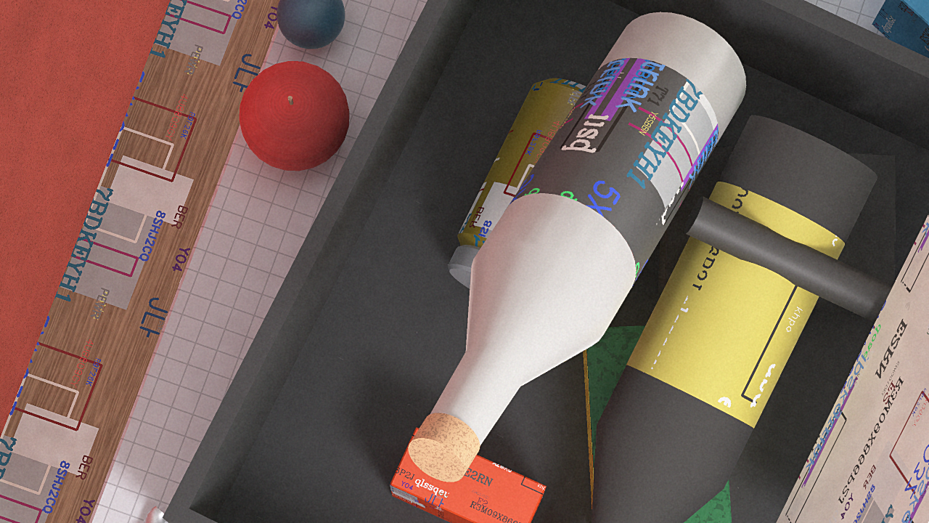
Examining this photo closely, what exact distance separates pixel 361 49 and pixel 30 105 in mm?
450

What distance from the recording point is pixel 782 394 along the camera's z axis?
1407 millimetres

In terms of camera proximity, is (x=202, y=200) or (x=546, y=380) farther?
(x=202, y=200)

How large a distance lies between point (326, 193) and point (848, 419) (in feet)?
1.136

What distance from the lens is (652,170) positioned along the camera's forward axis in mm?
1266

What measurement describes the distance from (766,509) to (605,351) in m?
0.130

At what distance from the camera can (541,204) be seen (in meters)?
1.239

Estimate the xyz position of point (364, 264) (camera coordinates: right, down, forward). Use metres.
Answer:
(-0.058, 0.002, 1.420)

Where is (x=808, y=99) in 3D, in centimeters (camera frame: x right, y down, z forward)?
(20.1, -9.4, 144.1)

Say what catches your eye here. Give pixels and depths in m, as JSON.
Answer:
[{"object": "box", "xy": [470, 495], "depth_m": 1.333}]

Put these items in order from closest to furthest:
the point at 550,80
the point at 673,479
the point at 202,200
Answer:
the point at 673,479
the point at 550,80
the point at 202,200

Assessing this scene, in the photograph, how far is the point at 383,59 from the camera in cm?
144.8

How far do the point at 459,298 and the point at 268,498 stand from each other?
0.158 meters

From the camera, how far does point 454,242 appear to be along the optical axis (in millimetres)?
1423

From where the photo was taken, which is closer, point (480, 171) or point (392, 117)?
point (392, 117)

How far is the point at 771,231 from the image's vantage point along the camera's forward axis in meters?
1.288

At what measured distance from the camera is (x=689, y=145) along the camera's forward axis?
4.233 ft

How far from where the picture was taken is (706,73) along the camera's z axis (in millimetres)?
1311
